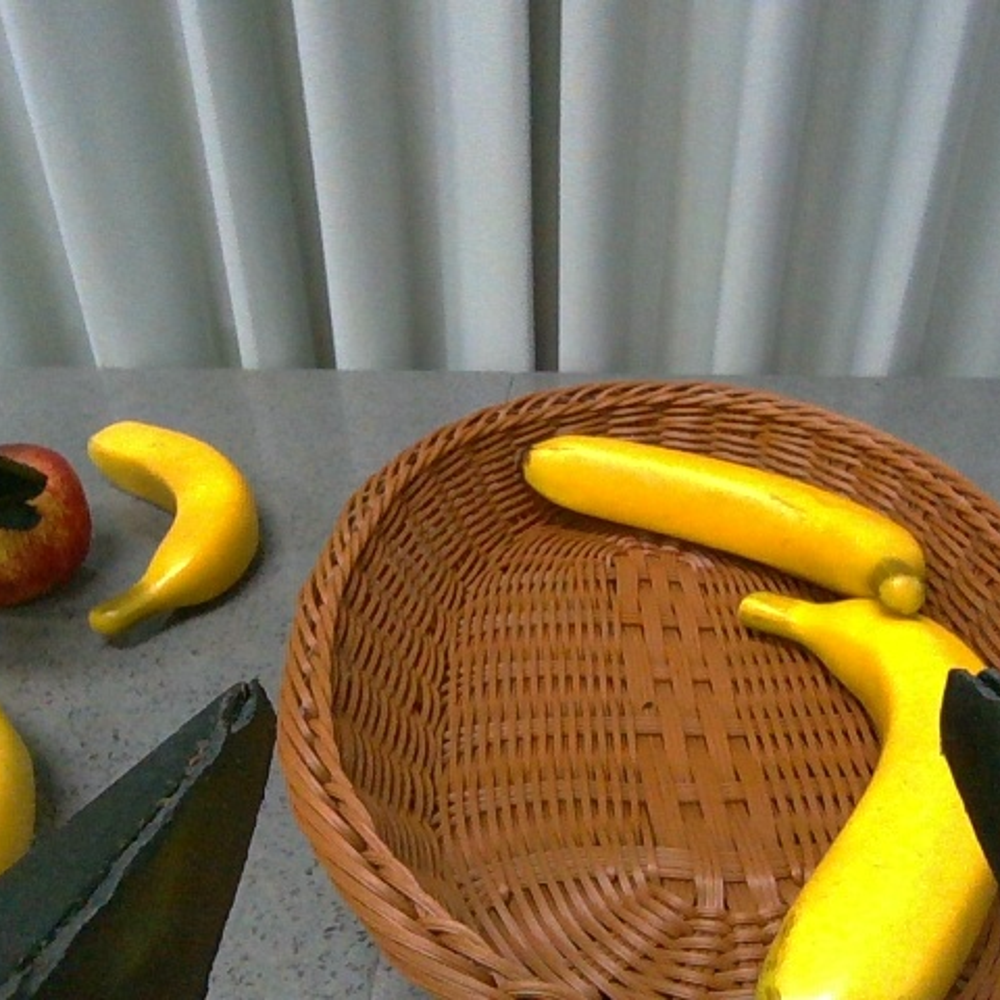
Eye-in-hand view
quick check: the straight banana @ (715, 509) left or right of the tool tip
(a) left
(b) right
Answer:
(b)
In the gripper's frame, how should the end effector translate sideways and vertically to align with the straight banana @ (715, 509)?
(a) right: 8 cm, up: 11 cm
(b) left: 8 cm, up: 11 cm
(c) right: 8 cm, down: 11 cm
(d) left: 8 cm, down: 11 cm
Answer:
(c)
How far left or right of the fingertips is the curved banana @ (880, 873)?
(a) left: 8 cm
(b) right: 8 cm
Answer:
(b)
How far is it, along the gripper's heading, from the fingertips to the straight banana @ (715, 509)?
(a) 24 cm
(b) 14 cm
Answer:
(a)
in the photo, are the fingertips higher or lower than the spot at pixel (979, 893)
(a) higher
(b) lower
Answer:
(a)
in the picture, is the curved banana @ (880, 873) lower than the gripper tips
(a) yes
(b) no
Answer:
(a)
